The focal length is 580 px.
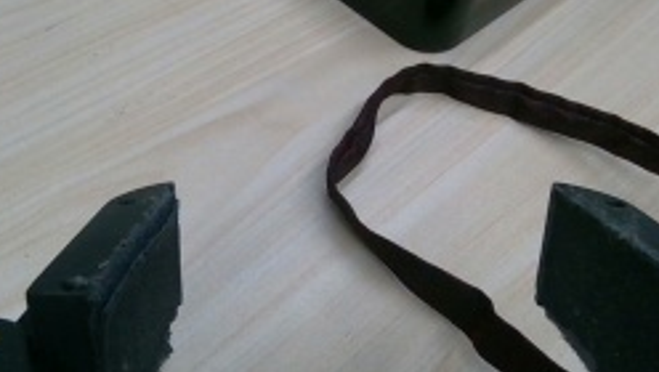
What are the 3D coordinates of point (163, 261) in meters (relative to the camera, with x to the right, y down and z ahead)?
(-0.025, 0.012, 0.087)

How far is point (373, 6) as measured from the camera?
0.246 metres

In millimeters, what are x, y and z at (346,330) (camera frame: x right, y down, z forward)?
(5, 44, 174)

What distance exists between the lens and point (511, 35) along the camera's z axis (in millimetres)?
257

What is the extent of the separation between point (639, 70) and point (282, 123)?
15.8 cm

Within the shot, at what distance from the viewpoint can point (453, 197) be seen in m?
0.206

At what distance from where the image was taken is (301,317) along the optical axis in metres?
0.175

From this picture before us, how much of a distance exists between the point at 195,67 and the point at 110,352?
6.94 inches

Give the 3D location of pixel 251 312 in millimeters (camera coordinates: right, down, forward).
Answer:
(-24, 38, 174)

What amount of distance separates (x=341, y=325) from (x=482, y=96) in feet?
0.364

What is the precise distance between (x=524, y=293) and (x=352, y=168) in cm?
7.1

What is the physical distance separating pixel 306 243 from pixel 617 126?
125 millimetres

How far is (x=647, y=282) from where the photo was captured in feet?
0.254

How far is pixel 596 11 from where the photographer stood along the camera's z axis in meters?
0.273

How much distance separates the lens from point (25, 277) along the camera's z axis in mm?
173

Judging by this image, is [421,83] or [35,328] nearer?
[35,328]

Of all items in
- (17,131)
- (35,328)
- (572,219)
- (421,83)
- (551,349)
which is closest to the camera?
(35,328)

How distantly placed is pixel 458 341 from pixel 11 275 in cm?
13.8

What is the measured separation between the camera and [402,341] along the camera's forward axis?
0.569ft

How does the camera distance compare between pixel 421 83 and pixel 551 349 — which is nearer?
pixel 551 349

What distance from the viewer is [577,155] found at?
0.729 feet

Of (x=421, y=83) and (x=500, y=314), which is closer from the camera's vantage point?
(x=500, y=314)

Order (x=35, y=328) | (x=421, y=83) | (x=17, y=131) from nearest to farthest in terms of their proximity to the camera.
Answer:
1. (x=35, y=328)
2. (x=17, y=131)
3. (x=421, y=83)
